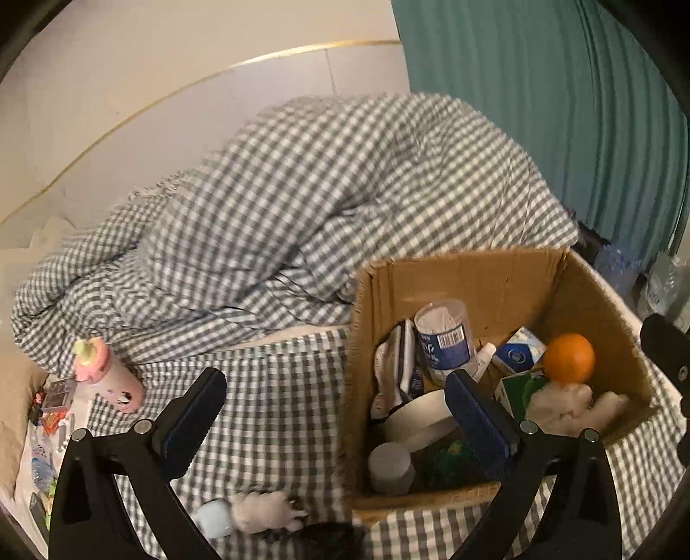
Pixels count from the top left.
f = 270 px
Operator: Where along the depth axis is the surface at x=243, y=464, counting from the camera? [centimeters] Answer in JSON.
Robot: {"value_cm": 27.8}
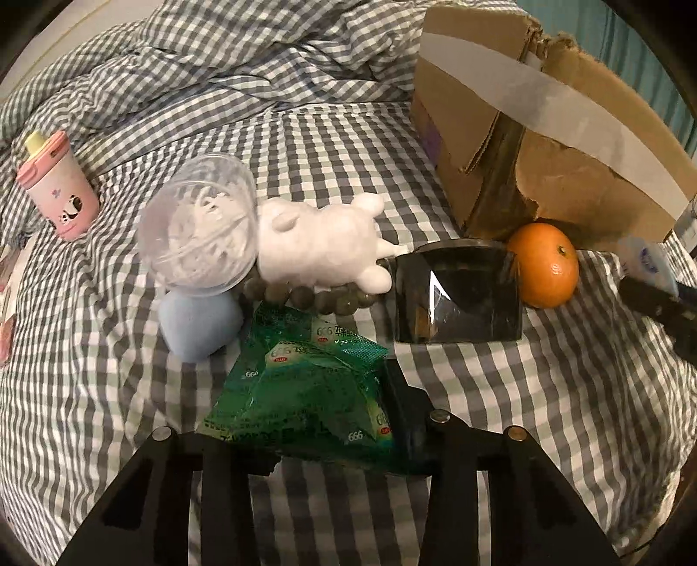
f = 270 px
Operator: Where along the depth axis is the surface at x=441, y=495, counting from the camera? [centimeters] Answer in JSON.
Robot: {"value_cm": 4.6}
